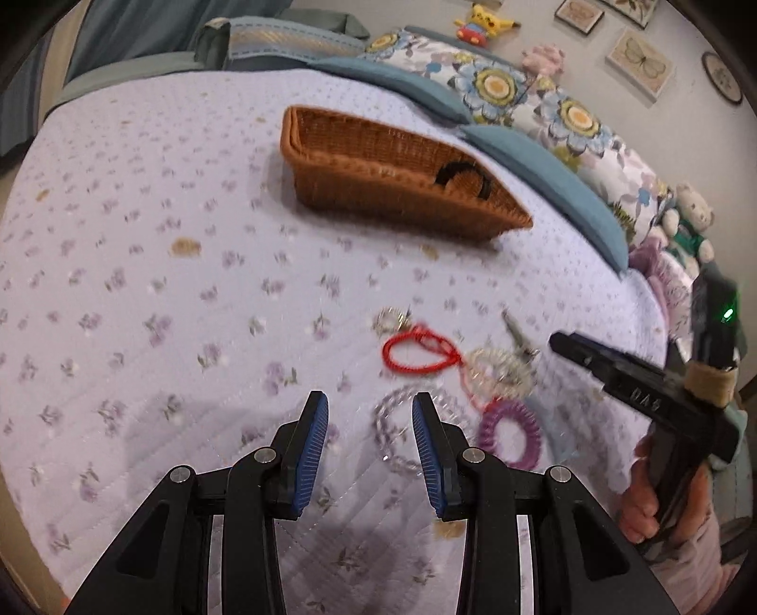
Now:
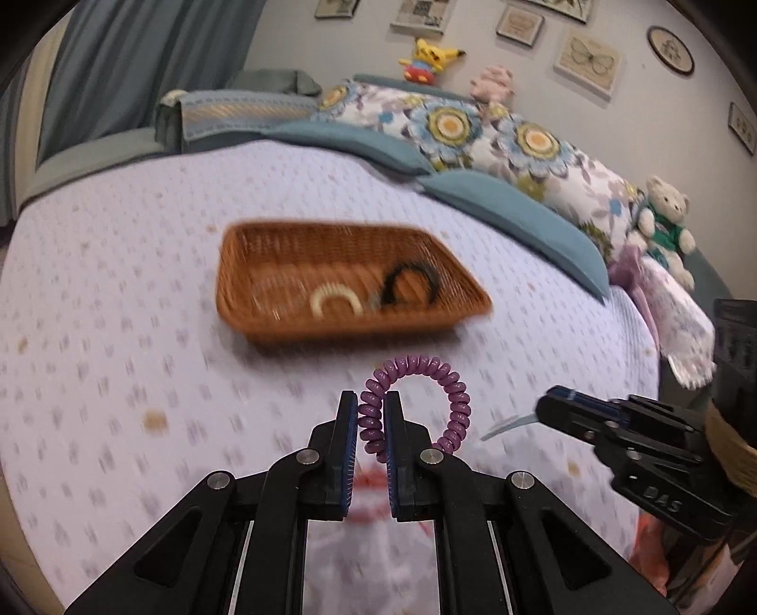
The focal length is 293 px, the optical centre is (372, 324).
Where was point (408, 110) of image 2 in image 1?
[457, 64]
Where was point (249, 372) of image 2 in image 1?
[299, 220]
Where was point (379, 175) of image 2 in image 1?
[422, 115]
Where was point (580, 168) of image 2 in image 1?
[616, 152]
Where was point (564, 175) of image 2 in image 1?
[600, 155]
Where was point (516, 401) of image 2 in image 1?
[547, 316]
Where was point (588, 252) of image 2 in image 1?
[612, 228]
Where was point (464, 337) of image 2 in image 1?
[500, 250]
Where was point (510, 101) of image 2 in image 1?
[558, 77]
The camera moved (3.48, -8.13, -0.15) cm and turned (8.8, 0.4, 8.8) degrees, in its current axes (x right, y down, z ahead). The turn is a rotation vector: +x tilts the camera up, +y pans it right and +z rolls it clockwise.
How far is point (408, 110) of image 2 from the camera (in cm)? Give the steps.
In image 1: (457, 64)
Lens distortion: too large to triangulate
Depth by eye ≈ 88.3 cm
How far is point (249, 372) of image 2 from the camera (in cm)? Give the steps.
In image 1: (299, 220)
Lens distortion: too large to triangulate
Depth by eye ≈ 23.7 cm
